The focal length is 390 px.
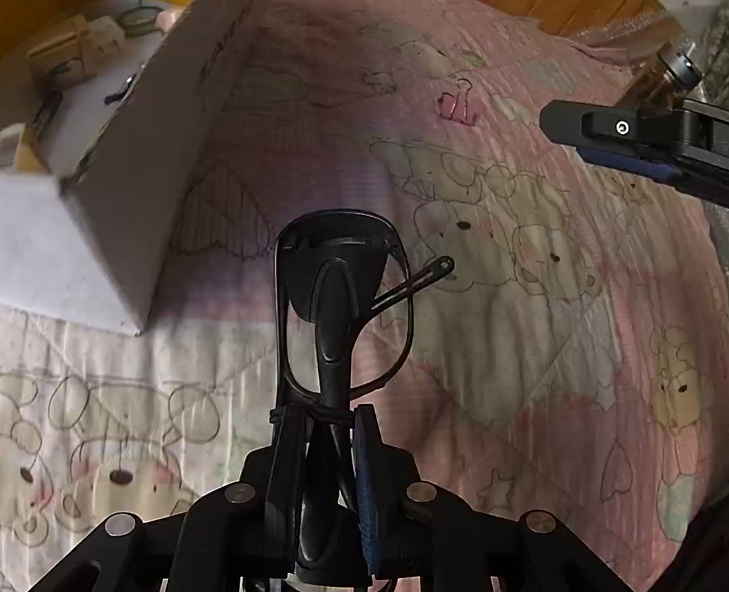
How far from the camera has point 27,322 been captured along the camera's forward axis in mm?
148

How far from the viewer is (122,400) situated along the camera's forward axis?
156 mm

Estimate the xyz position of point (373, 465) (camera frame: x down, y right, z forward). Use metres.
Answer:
(0.041, 0.003, 0.090)

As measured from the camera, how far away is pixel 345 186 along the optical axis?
251 mm

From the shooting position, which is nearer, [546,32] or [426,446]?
[426,446]

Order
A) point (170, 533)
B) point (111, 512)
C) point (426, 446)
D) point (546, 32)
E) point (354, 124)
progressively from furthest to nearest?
point (546, 32) → point (354, 124) → point (426, 446) → point (111, 512) → point (170, 533)

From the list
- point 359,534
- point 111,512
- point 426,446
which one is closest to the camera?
point 359,534

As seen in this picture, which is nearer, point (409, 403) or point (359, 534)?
point (359, 534)

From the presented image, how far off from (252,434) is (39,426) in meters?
0.11

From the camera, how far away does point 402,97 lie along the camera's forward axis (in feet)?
1.03

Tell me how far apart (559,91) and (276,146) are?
43.2cm

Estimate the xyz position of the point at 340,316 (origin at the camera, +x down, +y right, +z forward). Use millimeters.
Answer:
(7, -8, 134)

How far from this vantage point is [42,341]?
0.489 ft

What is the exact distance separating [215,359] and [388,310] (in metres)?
0.10

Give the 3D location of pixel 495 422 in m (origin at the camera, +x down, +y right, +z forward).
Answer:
(0.075, 0.081, 0.224)

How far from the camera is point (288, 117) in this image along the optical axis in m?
0.26

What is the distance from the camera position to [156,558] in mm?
59

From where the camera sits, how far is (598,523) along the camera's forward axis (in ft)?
0.72

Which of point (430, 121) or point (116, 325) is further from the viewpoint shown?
point (430, 121)

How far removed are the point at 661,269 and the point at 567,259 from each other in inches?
7.22

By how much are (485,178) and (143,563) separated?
0.33 metres

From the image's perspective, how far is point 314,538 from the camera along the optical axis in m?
0.10

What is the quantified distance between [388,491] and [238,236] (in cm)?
16.9
